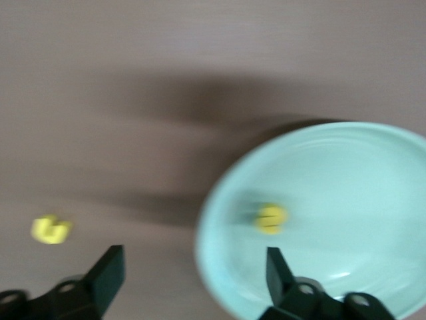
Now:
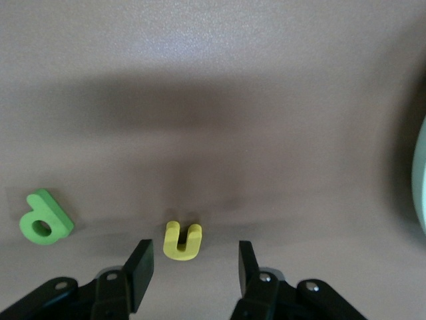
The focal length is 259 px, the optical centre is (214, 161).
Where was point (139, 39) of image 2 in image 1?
[45, 94]
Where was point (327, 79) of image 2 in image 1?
[169, 152]
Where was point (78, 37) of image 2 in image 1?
[6, 81]
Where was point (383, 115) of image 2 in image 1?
[207, 187]
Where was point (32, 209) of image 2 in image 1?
out of view
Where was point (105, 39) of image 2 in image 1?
[23, 88]
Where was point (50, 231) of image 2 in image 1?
out of view
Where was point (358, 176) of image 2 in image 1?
[188, 223]
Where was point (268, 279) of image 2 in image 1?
on the gripper
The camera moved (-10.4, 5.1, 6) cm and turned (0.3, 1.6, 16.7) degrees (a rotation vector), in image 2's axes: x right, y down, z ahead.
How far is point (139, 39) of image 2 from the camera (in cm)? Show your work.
Same point in image 1: (45, 94)
Lens distortion: small
With the camera's turn undone = (45, 94) rotated by (-0.3, -1.6, -16.7) degrees = (22, 148)
Parallax in x = 22 - 139 = -117 px
Pixels from centre = 22 - 214 = -192 px
Depth = (focal length * move right - pixels from centre * move ahead) / parallax = (259 * (-10.4) - (-192) * 6) / (-117) = (-2693.6 - (-1152)) / (-117) = -1541.6 / (-117) = 13.2 cm
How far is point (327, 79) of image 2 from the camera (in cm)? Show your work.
Same point in image 1: (169, 152)
Lens distortion: small
With the camera's turn undone = (169, 152) rotated by (-0.3, -1.6, -16.7) degrees = (161, 168)
Parallax in x = 161 - 327 = -166 px
Pixels from centre = 161 - 214 = -53 px
Depth = (focal length * move right - pixels from centre * move ahead) / parallax = (259 * (-10.4) - (-53) * 6) / (-166) = (-2693.6 - (-318)) / (-166) = -2375.6 / (-166) = 14.3 cm
